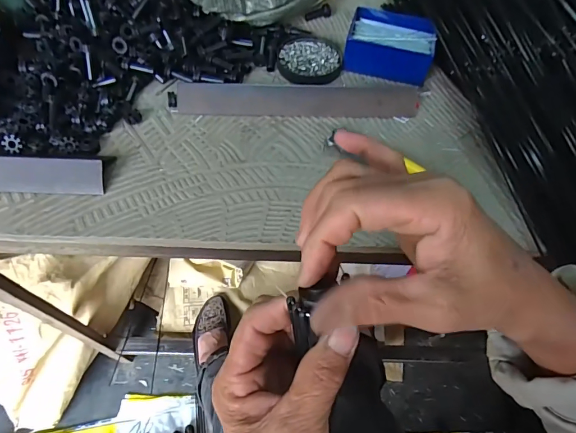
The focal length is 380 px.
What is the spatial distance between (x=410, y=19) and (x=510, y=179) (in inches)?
10.03

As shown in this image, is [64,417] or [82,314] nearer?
[82,314]

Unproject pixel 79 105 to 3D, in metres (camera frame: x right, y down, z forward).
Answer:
(-0.238, -0.127, 0.432)

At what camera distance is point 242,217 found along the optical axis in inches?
14.88

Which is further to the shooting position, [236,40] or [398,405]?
[398,405]

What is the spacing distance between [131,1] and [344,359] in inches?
19.51

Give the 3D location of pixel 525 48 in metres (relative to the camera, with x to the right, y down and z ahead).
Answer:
(0.278, -0.197, 0.443)

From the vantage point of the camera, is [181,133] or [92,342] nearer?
[181,133]

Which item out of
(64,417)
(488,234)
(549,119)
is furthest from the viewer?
(64,417)

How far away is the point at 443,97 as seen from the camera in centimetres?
49.3

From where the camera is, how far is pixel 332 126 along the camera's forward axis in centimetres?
45.2

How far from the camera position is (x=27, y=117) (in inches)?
16.04

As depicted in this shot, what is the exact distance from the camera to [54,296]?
762 millimetres

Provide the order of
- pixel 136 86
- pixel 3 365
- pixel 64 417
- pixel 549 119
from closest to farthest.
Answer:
1. pixel 549 119
2. pixel 136 86
3. pixel 3 365
4. pixel 64 417

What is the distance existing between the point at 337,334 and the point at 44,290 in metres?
0.76

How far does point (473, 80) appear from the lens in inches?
17.85

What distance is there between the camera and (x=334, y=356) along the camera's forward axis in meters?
0.17

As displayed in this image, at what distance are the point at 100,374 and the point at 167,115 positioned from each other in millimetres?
885

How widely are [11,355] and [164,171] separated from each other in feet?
2.23

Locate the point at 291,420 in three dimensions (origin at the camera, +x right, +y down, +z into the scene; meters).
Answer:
(0.002, 0.090, 0.166)

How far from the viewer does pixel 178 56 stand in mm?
465

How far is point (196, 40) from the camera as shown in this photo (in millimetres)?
480

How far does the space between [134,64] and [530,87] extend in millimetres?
463
